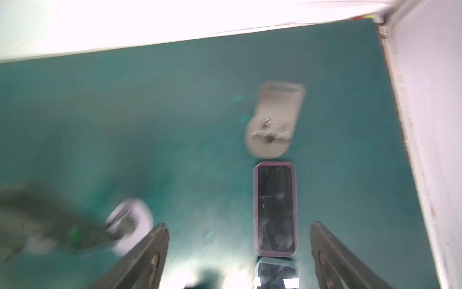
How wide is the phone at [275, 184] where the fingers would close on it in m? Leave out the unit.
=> 0.079
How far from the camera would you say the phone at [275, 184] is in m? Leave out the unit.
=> 0.308
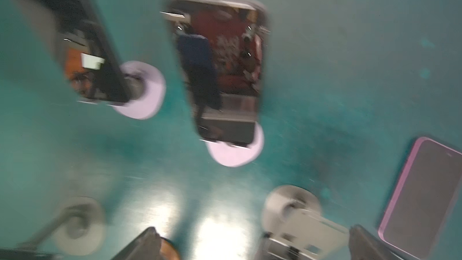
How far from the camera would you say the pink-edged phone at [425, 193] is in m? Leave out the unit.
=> 0.276
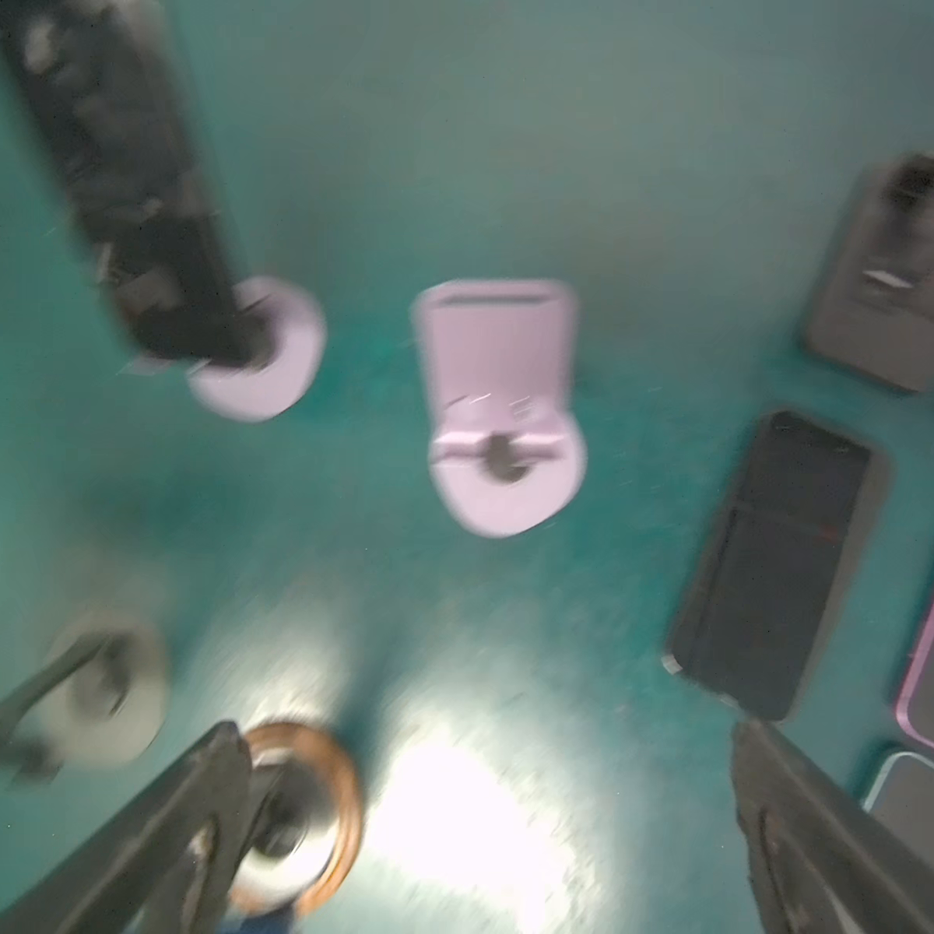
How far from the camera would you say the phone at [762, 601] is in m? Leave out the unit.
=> 0.286
